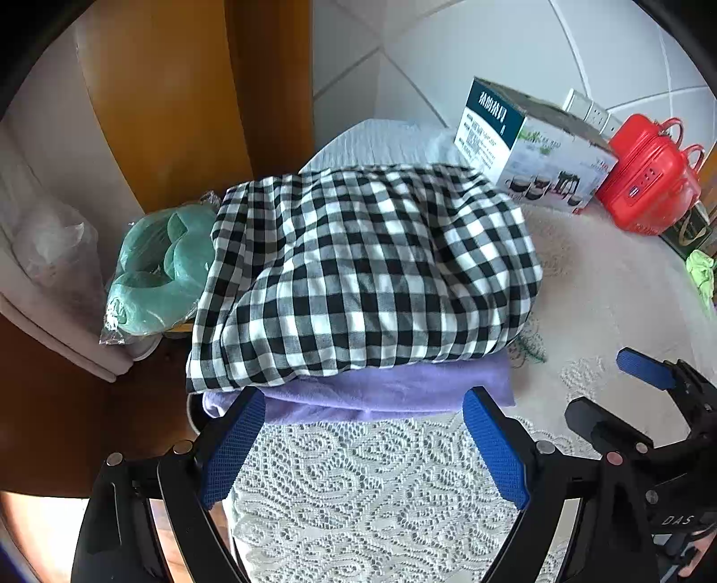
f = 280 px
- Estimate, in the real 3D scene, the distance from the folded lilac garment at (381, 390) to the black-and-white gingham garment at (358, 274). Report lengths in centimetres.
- Approximately 8.6 centimetres
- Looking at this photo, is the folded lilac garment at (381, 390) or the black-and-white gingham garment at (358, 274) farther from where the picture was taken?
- The folded lilac garment
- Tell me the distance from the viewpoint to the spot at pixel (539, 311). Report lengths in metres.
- Approximately 0.270 metres
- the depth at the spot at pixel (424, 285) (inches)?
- Approximately 6.4 inches
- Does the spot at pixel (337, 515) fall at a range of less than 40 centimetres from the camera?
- Yes
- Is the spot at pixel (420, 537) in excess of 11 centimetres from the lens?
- Yes
